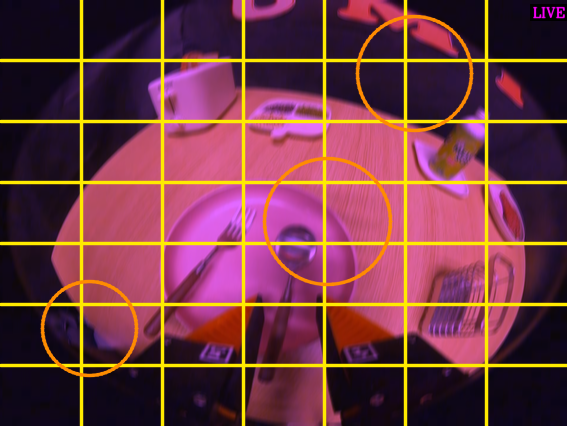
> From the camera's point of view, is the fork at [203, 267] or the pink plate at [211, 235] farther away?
pink plate
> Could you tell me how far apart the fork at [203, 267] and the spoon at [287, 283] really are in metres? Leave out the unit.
0.088
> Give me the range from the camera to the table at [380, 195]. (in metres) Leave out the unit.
0.263
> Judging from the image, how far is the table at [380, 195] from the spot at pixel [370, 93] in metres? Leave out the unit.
0.464
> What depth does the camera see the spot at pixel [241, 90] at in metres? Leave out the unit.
0.497
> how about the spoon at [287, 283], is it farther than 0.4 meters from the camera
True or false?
False.
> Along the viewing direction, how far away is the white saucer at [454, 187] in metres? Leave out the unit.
0.269
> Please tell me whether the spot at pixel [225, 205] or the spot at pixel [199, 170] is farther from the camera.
spot at pixel [199, 170]
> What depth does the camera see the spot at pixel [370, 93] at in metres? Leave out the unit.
0.450
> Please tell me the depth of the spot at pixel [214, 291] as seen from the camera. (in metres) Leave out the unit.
0.185
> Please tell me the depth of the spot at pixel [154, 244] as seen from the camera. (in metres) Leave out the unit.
0.221
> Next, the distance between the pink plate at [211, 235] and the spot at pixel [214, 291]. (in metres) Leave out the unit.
0.074
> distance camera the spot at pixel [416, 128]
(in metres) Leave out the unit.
0.400
